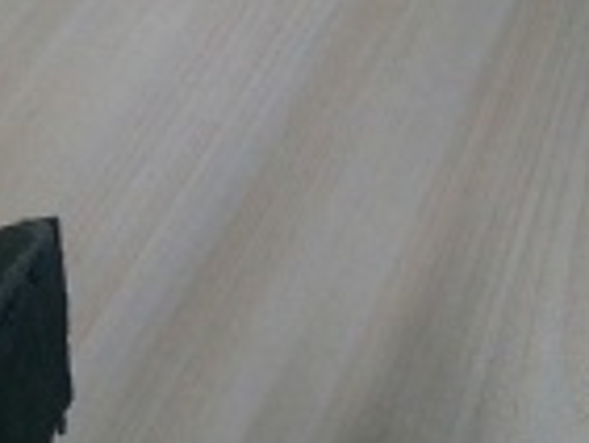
Tell me if the spot at <549, 386> is nearer to the camera than 9.4 cm.
no
The spot at <352, 185> — depth? Answer in a sentence.
I'd say 16.9 cm.
Is the spot at <31, 378> further away from the camera than the spot at <553, 160>?
no
Now determine: the spot at <344, 390> or the spot at <2, 332>, which is farther from the camera? Answer in a sentence.
That would be the spot at <344, 390>.
Let me know the depth of the spot at <407, 424>. Answer in a sentence.
I'd estimate 14.8 cm.
Judging from the image, how far is the spot at <549, 386> from the spot at <2, 332>? Tell me briefly.
Close to 10.2 cm.
